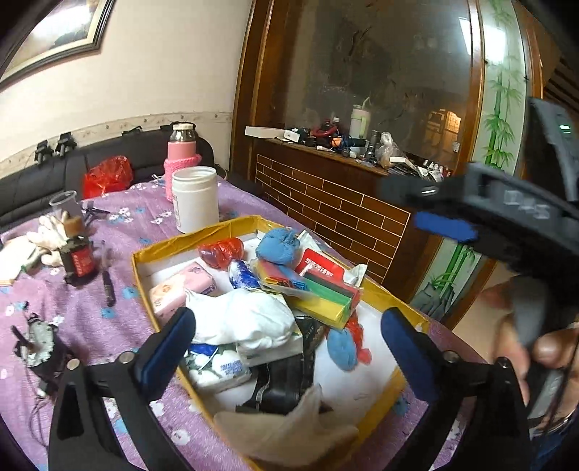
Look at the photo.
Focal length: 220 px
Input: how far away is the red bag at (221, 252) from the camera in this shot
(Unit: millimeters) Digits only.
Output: 297
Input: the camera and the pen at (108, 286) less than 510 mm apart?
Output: yes
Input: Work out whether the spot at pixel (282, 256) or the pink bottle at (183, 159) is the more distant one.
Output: pink bottle at (183, 159)
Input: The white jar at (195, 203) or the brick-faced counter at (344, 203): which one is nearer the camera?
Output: white jar
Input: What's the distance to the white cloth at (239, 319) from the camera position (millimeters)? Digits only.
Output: 145
